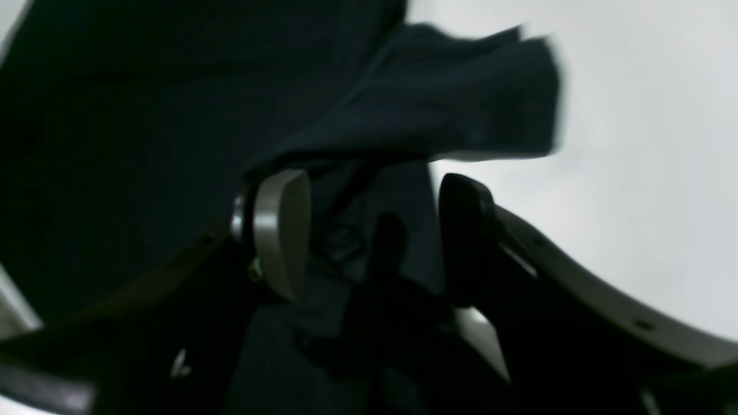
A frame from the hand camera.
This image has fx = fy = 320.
The point at x=612, y=81 is at a depth of 20.6cm.
Along the camera's viewing axis, the point at x=672, y=99 is 19.9cm out.
The depth of the point at x=707, y=78 is 19.6cm.
From the look of it, the point at x=720, y=42 is 19.5cm from the camera.
The range from the camera to the point at x=404, y=59 is 22.7cm.
